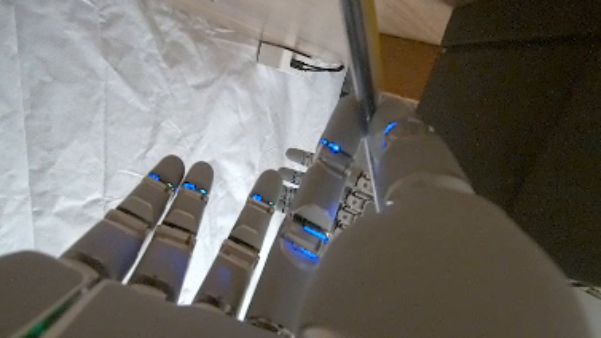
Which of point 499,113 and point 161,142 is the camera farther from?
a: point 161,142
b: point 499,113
a
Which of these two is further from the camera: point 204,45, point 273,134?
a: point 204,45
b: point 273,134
b
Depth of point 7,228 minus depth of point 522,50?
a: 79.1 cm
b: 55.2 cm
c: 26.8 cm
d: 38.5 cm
d
